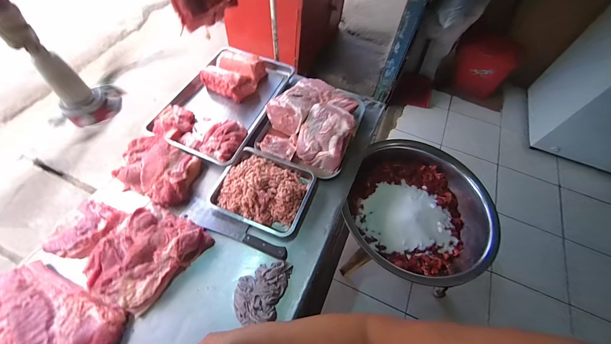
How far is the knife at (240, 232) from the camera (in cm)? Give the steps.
Edges: (186, 205), (285, 259)
Real span across the view ≈ 35.5 cm
Span in the image = √((285 - 186)² + (259 - 205)²) = 113 px
Focal length ≈ 260 px
Depth = focal length · real span / span in the image = 260 · 35.5 / 113 = 81.7 cm
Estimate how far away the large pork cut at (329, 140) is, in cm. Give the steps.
Edges: (339, 107), (313, 173)
Real span across the view ≈ 25.2 cm
Span in the image = √((339 - 313)² + (173 - 107)²) = 71 px
Depth = focal length · real span / span in the image = 260 · 25.2 / 71 = 92.3 cm
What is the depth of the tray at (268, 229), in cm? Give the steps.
Edges: (222, 172), (307, 208)
Real span across the view ≈ 30.9 cm
Span in the image = √((307 - 222)² + (208 - 172)²) = 92 px
Depth = focal length · real span / span in the image = 260 · 30.9 / 92 = 87.3 cm
